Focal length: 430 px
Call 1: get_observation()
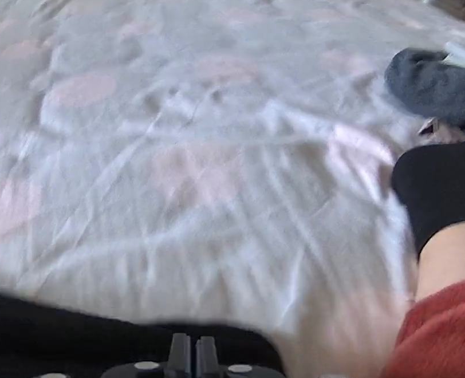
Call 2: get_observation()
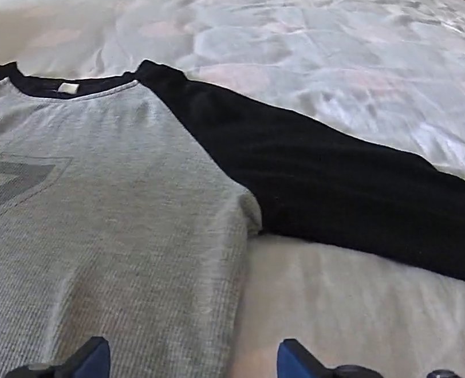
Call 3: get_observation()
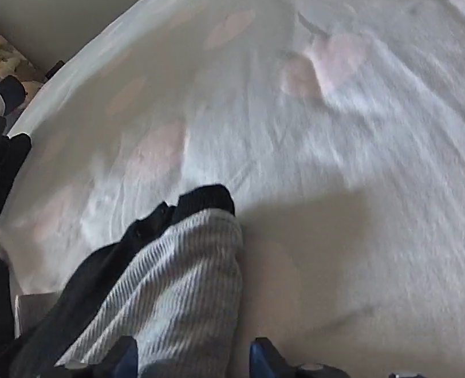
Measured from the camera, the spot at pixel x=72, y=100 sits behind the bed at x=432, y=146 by 50.5 cm.
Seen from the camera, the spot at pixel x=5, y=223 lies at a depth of 50.8 cm.
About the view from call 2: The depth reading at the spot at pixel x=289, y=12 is 62.1 cm.
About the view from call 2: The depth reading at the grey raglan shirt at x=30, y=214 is 24.5 cm.
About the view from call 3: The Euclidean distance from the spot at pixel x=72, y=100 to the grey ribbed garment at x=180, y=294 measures 62.3 cm.
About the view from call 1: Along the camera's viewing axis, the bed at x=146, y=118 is 36.8 cm out.
